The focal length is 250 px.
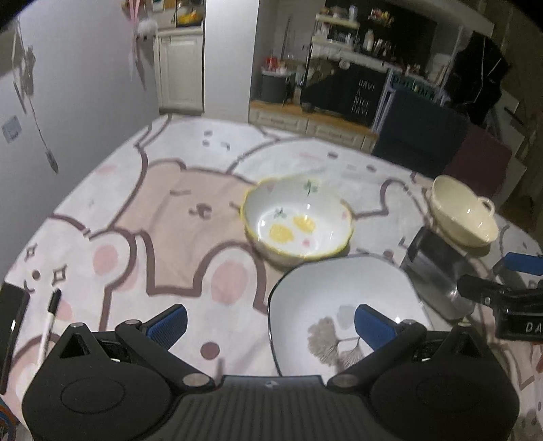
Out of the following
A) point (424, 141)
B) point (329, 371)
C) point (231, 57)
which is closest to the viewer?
point (329, 371)

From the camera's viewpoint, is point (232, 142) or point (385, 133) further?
point (385, 133)

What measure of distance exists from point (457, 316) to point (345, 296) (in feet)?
0.567

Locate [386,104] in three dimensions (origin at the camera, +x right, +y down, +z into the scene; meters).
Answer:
(0.900, -1.110, 1.590)

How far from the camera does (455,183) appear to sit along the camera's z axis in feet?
1.440

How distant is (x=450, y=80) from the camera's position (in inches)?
46.26

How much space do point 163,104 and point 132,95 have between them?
1628mm

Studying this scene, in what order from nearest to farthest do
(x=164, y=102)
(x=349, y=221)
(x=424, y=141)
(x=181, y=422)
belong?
(x=181, y=422), (x=349, y=221), (x=424, y=141), (x=164, y=102)

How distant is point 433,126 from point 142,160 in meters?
1.127

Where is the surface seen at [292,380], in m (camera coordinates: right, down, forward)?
(0.006, 0.034, 0.060)

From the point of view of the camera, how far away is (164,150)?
46.1 cm

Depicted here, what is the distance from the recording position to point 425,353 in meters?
0.081

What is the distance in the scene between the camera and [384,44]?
50.30 inches

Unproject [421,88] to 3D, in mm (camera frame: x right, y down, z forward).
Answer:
(1131, -1199, 1365)

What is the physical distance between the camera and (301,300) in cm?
27.9

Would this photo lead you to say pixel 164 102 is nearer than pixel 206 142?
No

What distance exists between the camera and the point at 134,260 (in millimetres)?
302

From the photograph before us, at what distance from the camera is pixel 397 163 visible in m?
1.079

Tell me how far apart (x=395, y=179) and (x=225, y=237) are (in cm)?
38.5

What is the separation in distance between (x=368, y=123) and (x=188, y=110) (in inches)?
63.70

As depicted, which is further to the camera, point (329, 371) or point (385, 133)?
point (385, 133)

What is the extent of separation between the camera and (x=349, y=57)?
142.8 cm

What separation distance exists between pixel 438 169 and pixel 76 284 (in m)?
1.380
